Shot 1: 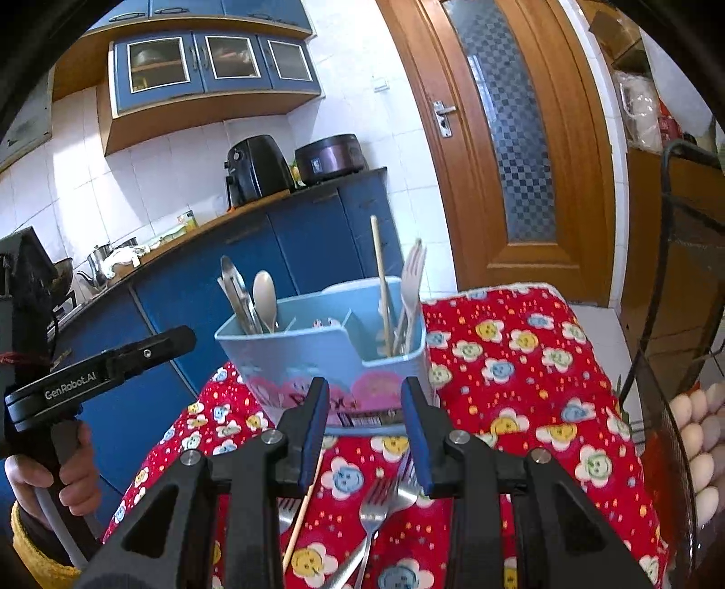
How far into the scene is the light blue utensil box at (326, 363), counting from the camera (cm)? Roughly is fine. 21
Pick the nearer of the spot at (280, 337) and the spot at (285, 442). spot at (285, 442)
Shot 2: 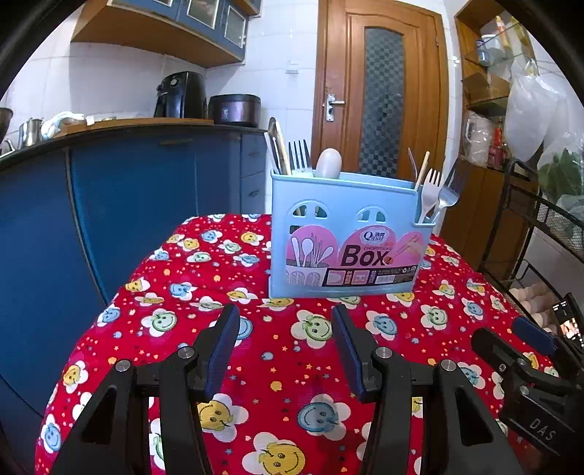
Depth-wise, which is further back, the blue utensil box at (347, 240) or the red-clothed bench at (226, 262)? red-clothed bench
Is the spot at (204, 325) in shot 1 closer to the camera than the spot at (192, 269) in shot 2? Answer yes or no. No.
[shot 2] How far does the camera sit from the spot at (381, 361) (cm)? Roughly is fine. 7
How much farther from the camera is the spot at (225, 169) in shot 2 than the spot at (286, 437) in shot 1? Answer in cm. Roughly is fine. 85
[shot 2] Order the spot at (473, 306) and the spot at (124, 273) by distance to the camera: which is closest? spot at (473, 306)
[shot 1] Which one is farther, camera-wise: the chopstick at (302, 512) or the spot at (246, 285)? spot at (246, 285)
